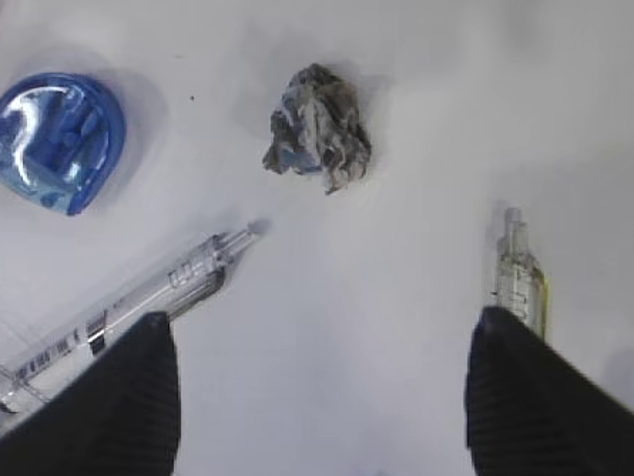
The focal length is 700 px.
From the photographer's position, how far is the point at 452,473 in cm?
24.8

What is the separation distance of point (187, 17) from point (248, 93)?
3.0cm

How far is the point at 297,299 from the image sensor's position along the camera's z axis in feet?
0.772

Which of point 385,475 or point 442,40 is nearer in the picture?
point 442,40

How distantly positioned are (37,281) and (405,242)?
0.121m

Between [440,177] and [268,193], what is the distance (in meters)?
0.057

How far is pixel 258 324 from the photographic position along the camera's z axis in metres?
0.236

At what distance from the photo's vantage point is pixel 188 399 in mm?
241

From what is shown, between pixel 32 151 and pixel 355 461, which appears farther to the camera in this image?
pixel 355 461

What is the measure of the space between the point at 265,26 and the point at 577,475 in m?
0.175

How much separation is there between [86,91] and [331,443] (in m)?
0.140

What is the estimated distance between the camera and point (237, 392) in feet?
0.789

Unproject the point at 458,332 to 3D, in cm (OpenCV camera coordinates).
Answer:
(4.8, 3.2, 23.9)

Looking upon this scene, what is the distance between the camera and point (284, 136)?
0.213 metres

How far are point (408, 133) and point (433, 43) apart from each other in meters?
0.030

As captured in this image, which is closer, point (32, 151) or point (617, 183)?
point (32, 151)

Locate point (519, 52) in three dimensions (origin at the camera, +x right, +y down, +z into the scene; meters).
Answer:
(0.066, -0.060, 0.222)

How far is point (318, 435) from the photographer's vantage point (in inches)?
9.61

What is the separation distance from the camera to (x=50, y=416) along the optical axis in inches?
3.42

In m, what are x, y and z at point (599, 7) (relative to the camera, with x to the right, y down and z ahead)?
(0.091, -0.074, 0.220)

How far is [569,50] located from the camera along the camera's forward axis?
8.76 inches
